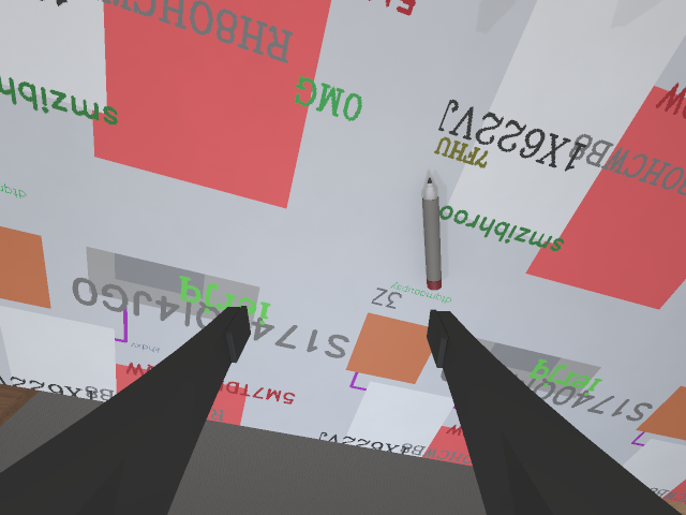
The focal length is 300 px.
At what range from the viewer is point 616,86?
0.214 metres

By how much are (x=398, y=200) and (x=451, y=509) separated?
8.251 ft

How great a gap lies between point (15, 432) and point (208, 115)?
240.6cm

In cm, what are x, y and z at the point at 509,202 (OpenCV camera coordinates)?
(13.7, -4.5, 24.8)

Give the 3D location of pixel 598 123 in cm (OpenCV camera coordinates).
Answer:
(19.0, -9.9, 22.4)

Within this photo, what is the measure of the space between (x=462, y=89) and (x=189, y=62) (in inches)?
7.45

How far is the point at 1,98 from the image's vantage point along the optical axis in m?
0.212

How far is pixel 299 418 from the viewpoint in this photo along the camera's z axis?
35.3 centimetres

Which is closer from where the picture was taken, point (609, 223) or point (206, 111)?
point (206, 111)

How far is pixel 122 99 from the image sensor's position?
0.213 meters

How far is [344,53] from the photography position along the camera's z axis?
0.203 m

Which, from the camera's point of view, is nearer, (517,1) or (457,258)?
(517,1)

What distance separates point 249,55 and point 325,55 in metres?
0.051

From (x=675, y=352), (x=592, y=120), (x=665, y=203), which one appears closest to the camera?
(x=592, y=120)

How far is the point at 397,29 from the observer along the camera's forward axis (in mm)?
198

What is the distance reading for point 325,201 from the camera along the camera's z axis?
0.805 feet

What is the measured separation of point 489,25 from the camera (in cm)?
19.8
